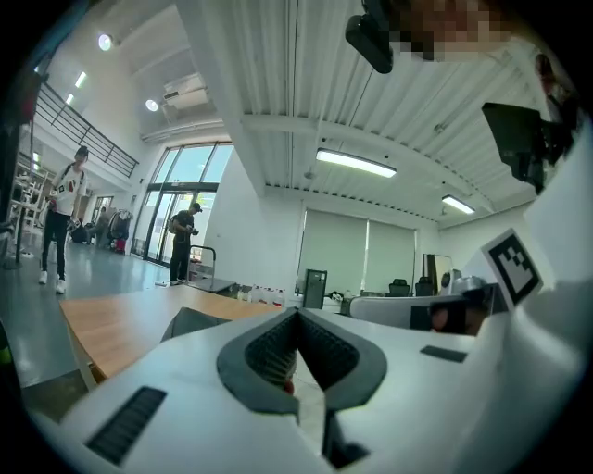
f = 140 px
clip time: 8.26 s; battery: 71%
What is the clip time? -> The clip time is 8.26 s.
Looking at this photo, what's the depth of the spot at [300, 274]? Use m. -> Approx. 3.17 m
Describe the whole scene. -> A fisheye view shows a large, bright room with white walls, a ribbed white ceiling and long ceiling lights. A dark gripper is in front, with a wooden table and pale surfaces around it. People are standing in the background near tall glass doors.
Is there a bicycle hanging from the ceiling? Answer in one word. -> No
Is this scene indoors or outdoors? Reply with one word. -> Indoors
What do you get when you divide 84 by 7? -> It is 12.
